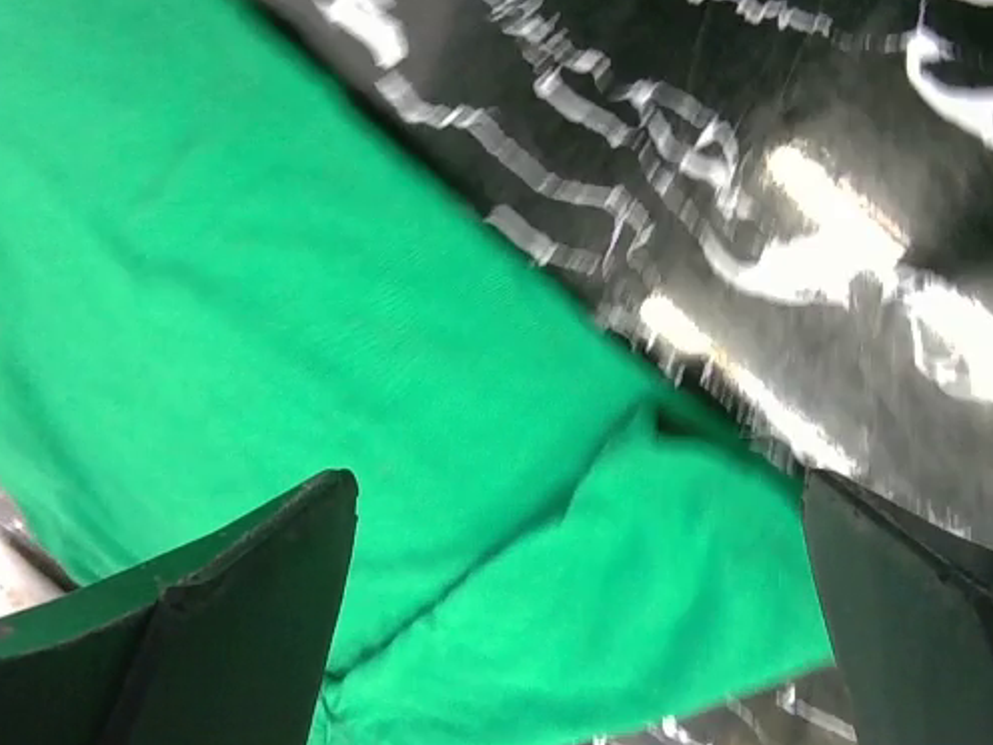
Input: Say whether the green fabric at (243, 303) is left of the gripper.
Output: Yes
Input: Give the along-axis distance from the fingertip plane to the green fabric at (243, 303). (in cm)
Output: Approximately 11.5 cm
